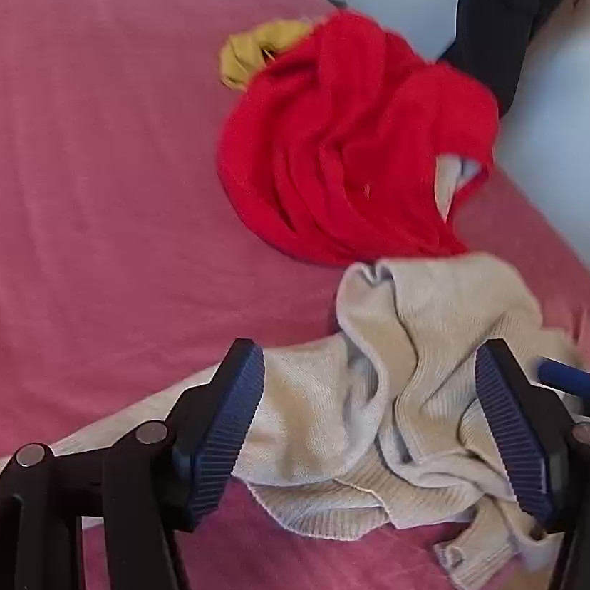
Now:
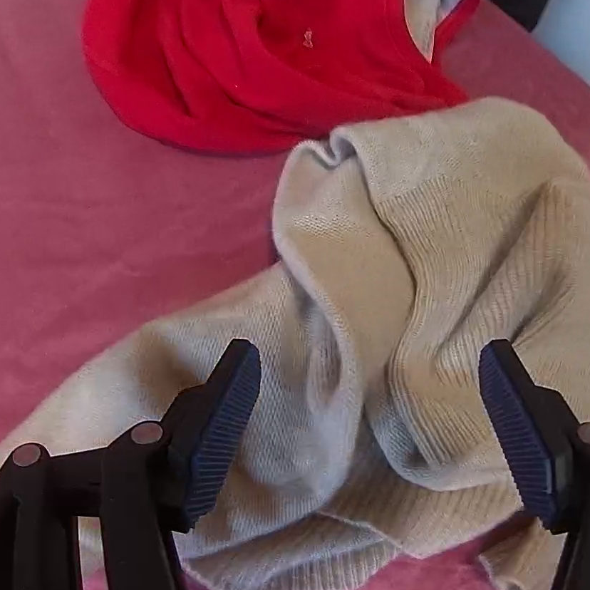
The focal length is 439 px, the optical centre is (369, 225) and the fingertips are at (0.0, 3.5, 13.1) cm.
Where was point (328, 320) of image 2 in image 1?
[372, 364]
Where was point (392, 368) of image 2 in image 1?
[398, 403]
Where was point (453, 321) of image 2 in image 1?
[437, 385]
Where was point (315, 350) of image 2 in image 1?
[357, 382]
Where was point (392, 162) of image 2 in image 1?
[413, 287]
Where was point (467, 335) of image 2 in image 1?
[444, 394]
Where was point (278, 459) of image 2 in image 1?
[325, 441]
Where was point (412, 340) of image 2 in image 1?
[412, 389]
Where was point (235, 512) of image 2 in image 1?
[296, 464]
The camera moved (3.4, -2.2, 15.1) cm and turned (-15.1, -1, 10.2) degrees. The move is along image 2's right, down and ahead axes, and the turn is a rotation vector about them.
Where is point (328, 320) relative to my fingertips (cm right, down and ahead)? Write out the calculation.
In image 1: (372, 364)
Lens distortion: too large to triangulate
Depth ≈ 18.4 cm
Right of the camera = (x − centre x) × depth ÷ focal length = (328 − 369) × 18.4 ÷ 439 = -1.7 cm
Down from the camera = (y − centre y) × depth ÷ focal length = (320 − 225) × 18.4 ÷ 439 = 4.0 cm
From the fingertips = (right, down, depth) − fingertips = (-1.7, 4.0, 18.4) − (0.0, 3.5, 13.1) = (-1.7, 0.5, 5.3) cm
Between the fingers? no
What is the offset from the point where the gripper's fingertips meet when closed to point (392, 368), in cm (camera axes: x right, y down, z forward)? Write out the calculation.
In image 1: (398, 403)
Lens distortion: too large to triangulate
Depth ≈ 18.9 cm
Right of the camera ≈ 1.0 cm
Down from the camera ≈ 6.4 cm
From the fingertips = (right, down, depth) − fingertips = (1.0, 6.4, 18.9) − (0.0, 3.5, 13.1) = (1.0, 2.9, 5.8) cm
Between the fingers? no
